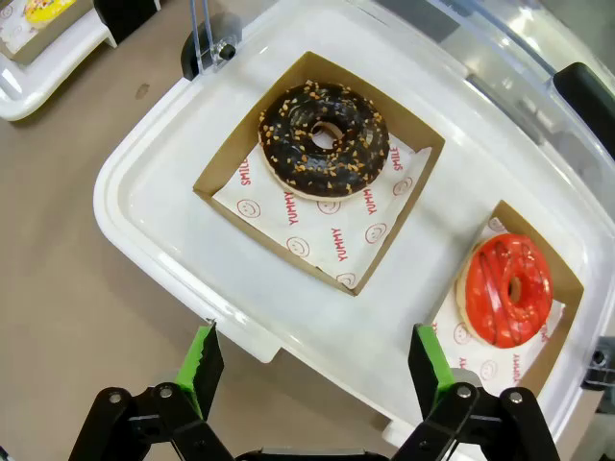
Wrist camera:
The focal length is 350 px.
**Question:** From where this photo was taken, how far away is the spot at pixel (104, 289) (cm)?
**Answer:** ~23.1 centimetres

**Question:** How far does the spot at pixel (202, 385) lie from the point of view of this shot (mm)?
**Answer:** ~109 millimetres

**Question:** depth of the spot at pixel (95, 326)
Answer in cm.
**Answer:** ~22.6 centimetres

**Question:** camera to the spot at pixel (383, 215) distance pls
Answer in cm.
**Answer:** ~26.3 centimetres

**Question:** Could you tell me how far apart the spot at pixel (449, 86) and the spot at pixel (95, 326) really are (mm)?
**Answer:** ~368 millimetres

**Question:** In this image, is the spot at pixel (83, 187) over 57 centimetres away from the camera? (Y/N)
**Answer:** N

